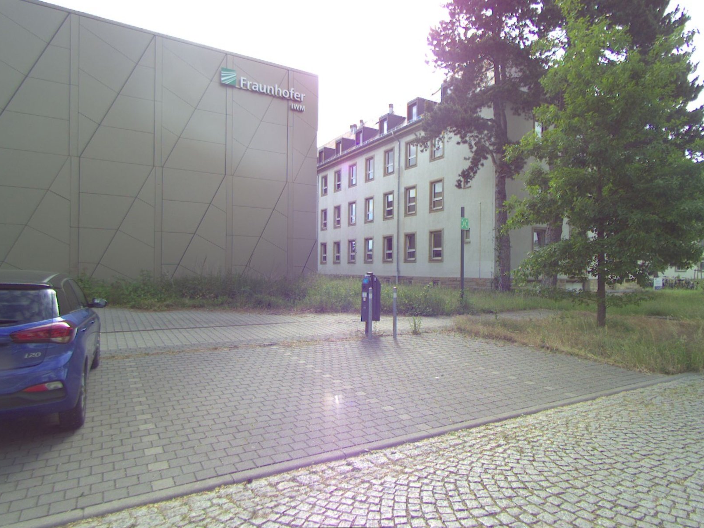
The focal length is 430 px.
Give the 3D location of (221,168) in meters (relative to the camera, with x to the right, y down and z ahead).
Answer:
(-5.41, -3.81, 18.06)

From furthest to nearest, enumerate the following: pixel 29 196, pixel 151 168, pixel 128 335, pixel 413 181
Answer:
pixel 413 181, pixel 151 168, pixel 29 196, pixel 128 335

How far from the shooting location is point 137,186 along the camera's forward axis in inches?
647

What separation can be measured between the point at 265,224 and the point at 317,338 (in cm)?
1087

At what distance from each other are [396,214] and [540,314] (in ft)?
73.2

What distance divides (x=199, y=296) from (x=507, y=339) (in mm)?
9547

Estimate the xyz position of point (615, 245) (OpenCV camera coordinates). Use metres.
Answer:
(5.71, -0.37, 9.39)

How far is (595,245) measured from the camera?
954 cm

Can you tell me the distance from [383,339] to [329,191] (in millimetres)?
36599

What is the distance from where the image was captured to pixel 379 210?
120ft

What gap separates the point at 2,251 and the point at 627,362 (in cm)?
1794

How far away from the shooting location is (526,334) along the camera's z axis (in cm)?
938

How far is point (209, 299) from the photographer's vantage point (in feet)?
45.8

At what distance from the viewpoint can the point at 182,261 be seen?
17.2m

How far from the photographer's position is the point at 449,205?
2942 centimetres

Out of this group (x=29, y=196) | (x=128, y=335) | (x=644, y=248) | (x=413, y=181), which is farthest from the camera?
(x=413, y=181)

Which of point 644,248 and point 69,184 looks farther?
point 69,184

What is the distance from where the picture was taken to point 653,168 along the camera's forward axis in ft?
33.9

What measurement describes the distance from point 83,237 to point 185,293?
4.74 meters

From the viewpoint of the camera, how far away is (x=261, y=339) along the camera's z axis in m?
8.62

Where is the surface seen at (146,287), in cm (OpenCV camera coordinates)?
(-689, 76, 1449)

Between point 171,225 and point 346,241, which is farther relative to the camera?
point 346,241

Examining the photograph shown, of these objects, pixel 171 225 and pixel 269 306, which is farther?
pixel 171 225
